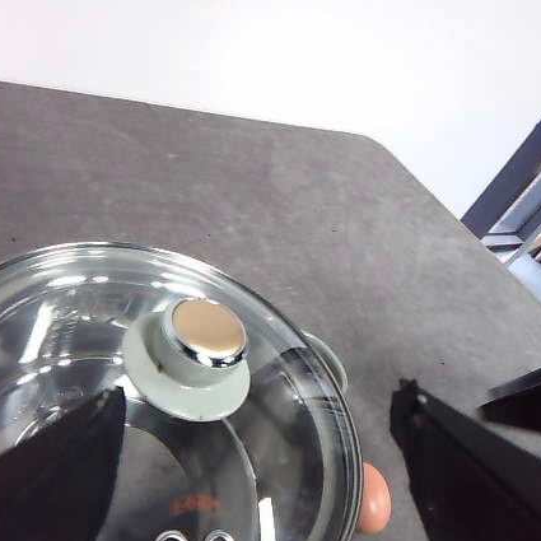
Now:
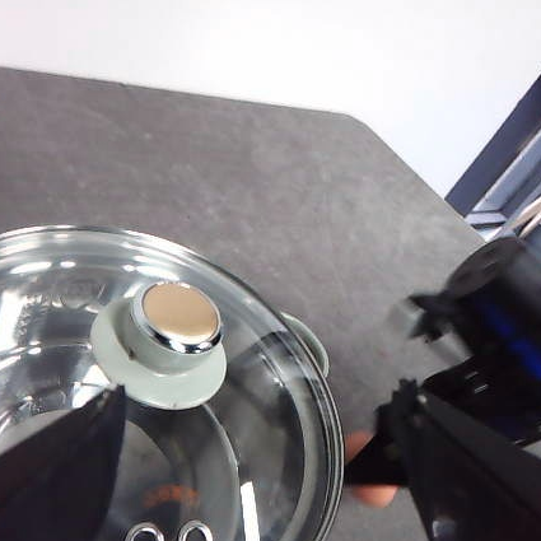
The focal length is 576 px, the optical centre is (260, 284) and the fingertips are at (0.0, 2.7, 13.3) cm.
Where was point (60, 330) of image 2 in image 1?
[89, 342]
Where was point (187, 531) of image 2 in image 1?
[212, 539]
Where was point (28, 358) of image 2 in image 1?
[58, 369]
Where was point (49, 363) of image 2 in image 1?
[77, 374]
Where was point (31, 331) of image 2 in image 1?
[61, 343]
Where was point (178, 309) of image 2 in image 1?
[206, 324]
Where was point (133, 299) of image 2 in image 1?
[162, 314]
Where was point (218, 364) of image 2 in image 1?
[242, 379]
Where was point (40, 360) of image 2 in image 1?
[69, 371]
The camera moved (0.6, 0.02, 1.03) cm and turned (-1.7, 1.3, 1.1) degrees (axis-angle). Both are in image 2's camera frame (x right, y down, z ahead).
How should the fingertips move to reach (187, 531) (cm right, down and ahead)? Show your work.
In image 1: (212, 539)
Lens distortion: small
With the camera's turn undone = (212, 539) rotated by (1.7, -1.3, -1.1) degrees = (204, 520)
Disparity in x = 204 - 187 = 17 px
Pixels from centre = 204 - 260 = -56 px
Depth = (focal length × move right - pixels from centre × move ahead) / disparity = (576 × 0.6 - (-56) × 1.03) / 17 = (345.6 - (-57.68)) / 17 = 403.28 / 17 = 23.7 cm
Right of the camera = (x - centre x) × depth / focal length = (187 - 260) × 23.7 / 576 = -3.0 cm
Down from the camera = (y - centre y) × depth / focal length = (531 - 284) × 23.7 / 576 = 10.2 cm
From the fingertips = (right, down, depth) - fingertips = (-3.0, 10.2, 23.7) - (0.0, 2.7, 13.3) = (-3.0, 7.5, 10.4) cm
Would the fingertips close on that exact spot? no
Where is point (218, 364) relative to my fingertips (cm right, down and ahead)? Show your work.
In image 1: (242, 379)
Lens distortion: small
With the camera's turn undone = (242, 379) rotated by (1.7, -1.3, -1.1) degrees = (231, 362)
Disparity in x = 231 - 218 = 13 px
Pixels from centre = 231 - 260 = -29 px
Depth = (focal length × move right - pixels from centre × move ahead) / disparity = (576 × 0.6 - (-29) × 1.03) / 13 = (345.6 - (-29.87)) / 13 = 375.47 / 13 = 28.9 cm
Right of the camera = (x - centre x) × depth / focal length = (218 - 260) × 28.9 / 576 = -2.1 cm
Down from the camera = (y - centre y) × depth / focal length = (364 - 284) × 28.9 / 576 = 4.0 cm
From the fingertips = (right, down, depth) - fingertips = (-2.1, 4.0, 28.9) - (0.0, 2.7, 13.3) = (-2.1, 1.3, 15.6) cm
Would the fingertips close on that exact spot? no
